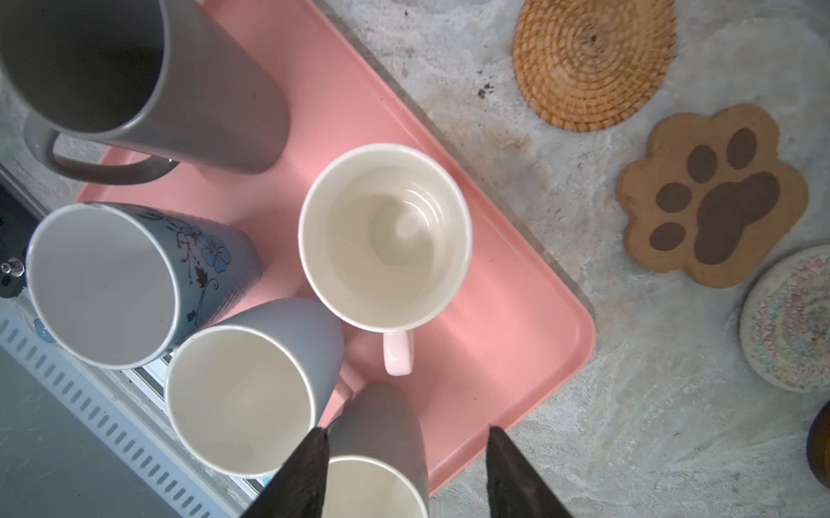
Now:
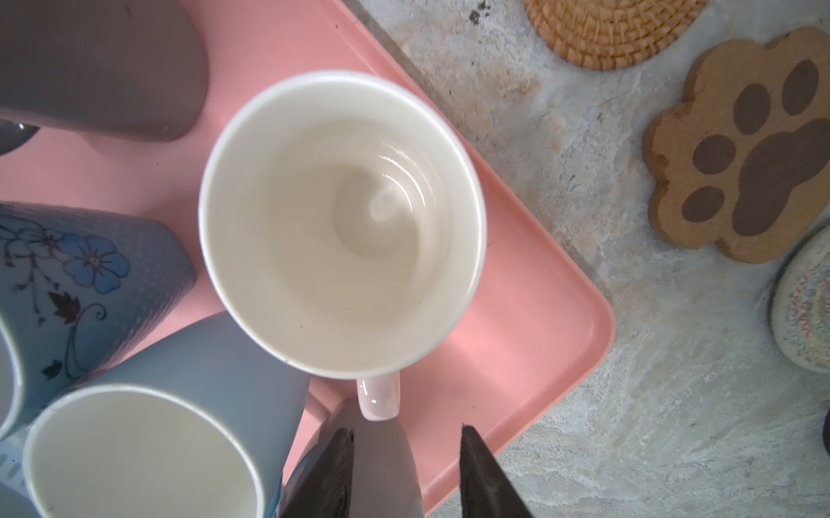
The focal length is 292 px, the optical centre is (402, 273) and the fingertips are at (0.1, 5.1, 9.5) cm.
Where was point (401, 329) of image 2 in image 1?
[414, 306]
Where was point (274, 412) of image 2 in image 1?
[323, 362]
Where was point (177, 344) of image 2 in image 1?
[269, 308]
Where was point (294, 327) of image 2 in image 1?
[343, 296]
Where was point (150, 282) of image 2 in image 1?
[240, 271]
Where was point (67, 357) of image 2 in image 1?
[198, 309]
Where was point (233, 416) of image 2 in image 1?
[301, 354]
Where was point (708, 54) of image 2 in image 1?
[663, 122]
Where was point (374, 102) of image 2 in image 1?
[403, 159]
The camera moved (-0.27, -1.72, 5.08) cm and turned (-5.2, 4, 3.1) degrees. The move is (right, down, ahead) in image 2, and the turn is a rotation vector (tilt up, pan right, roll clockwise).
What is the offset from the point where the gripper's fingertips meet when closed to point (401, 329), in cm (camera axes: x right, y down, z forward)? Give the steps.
In image 1: (414, 306)
Lens distortion: small
With the camera's turn undone = (414, 306) rotated by (5.2, -4, -3.1) degrees = (395, 279)
Parallax in y = 279 − 329 = -50 px
Pixels from centre = 279 − 273 = 6 px
Depth = (focal length × move down − pixels from centre × move ahead) / parallax = (292 × (-1.72) − 6 × 5.08) / (-50) = (-502.24 − 30.48) / (-50) = -532.72 / (-50) = 10.7 cm
Right of the camera = (x − centre x) × depth / focal length = (401 − 402) × 10.7 / 292 = 0.0 cm
Down from the camera = (y − centre y) × depth / focal length = (329 − 273) × 10.7 / 292 = 2.1 cm
From the fingertips = (right, down, depth) − fingertips = (0.0, 2.1, 10.7) − (0.1, 5.1, 9.5) = (-0.1, -3.0, 1.2) cm
Between the fingers? no
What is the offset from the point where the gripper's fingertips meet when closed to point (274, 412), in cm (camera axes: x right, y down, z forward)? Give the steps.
In image 1: (323, 362)
Lens distortion: small
With the camera's turn undone = (323, 362) rotated by (5.2, -4, -3.1) degrees = (307, 340)
Parallax in y = 340 − 412 = -72 px
Pixels from centre = 340 − 273 = 67 px
Depth = (focal length × move down − pixels from centre × move ahead) / parallax = (292 × (-1.72) − 67 × 5.08) / (-72) = (-502.24 − 340.36) / (-72) = -842.6 / (-72) = 11.7 cm
Right of the camera ≈ -5.1 cm
Down from the camera ≈ 5.2 cm
From the fingertips = (right, down, depth) − fingertips = (-5.1, 5.2, 11.7) − (0.1, 5.1, 9.5) = (-5.2, 0.1, 2.2) cm
Between the fingers? no
